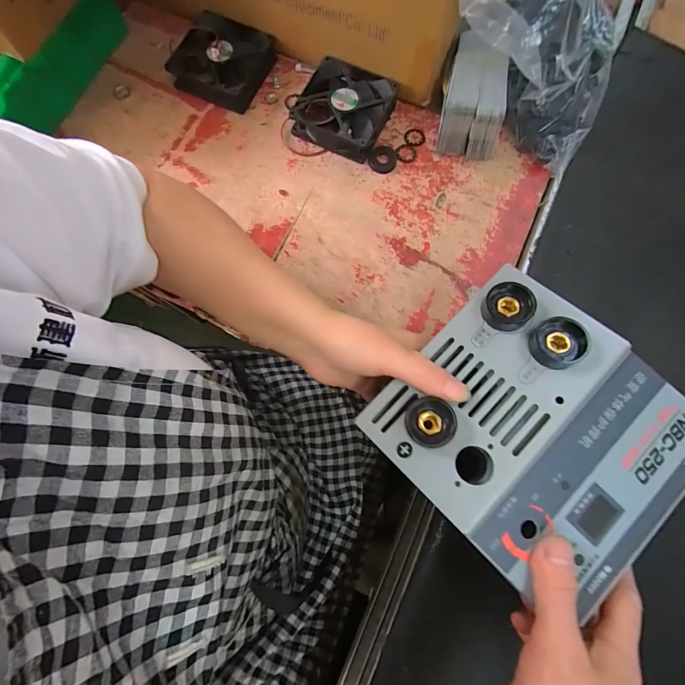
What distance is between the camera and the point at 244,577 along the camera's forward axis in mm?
257

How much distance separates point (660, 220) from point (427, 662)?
0.478 metres

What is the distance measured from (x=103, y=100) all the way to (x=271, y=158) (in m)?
0.221

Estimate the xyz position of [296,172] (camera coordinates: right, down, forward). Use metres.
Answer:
(-0.051, -0.189, 0.373)

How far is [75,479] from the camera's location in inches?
5.93

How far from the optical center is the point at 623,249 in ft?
1.143

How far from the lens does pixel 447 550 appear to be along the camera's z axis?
10.58 inches

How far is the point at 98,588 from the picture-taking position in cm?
16.2

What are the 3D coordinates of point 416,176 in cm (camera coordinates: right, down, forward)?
(8.2, -18.4, 37.1)

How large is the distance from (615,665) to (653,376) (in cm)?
15.8

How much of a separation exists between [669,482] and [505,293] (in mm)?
145

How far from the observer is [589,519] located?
0.195 meters

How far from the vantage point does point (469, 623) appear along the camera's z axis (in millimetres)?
246

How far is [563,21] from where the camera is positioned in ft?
0.943

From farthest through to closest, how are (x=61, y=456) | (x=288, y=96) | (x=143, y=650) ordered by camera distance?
(x=288, y=96), (x=143, y=650), (x=61, y=456)

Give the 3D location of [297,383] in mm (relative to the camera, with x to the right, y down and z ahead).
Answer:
(-59, 55, 445)

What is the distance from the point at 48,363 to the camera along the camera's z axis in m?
0.141

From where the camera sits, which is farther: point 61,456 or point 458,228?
point 458,228

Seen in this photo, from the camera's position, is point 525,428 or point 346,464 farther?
point 346,464

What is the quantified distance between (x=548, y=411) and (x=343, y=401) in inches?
11.26

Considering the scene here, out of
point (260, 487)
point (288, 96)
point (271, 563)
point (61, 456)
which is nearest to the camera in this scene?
point (61, 456)

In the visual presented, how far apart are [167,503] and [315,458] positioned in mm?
265

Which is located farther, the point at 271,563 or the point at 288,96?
the point at 288,96
